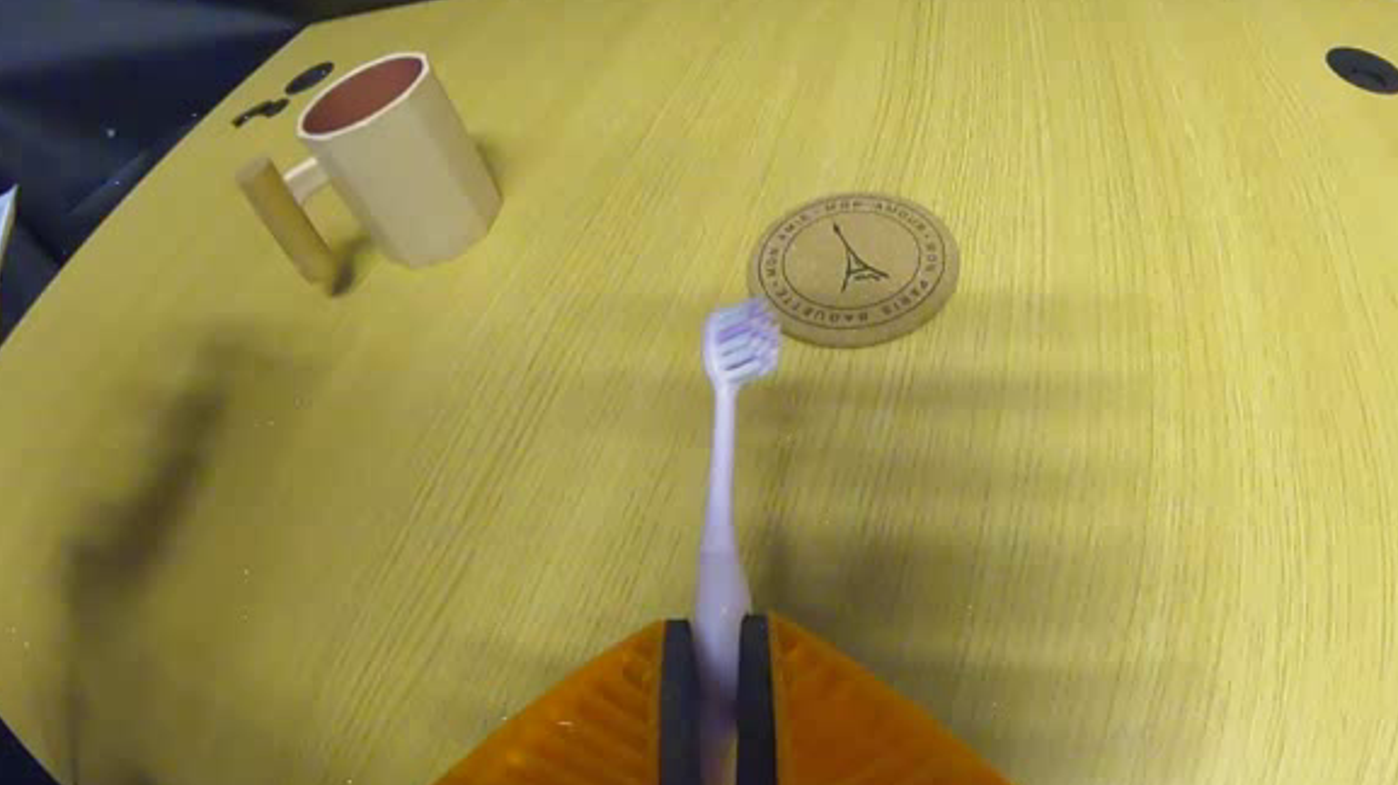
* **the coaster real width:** 4 inches
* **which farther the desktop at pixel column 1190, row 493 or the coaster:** The coaster
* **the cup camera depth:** 14 inches
